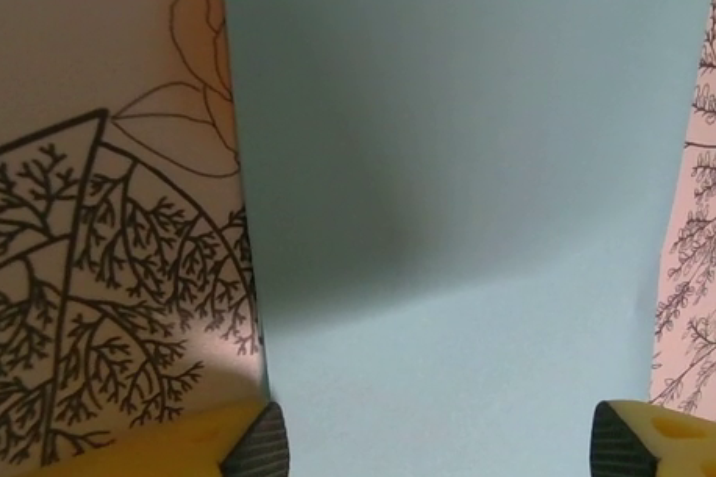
| lateral and vertical fingertip move to the blue paper at <465, 10> (centimeters; count right and up as positive) | [+0, +6] |
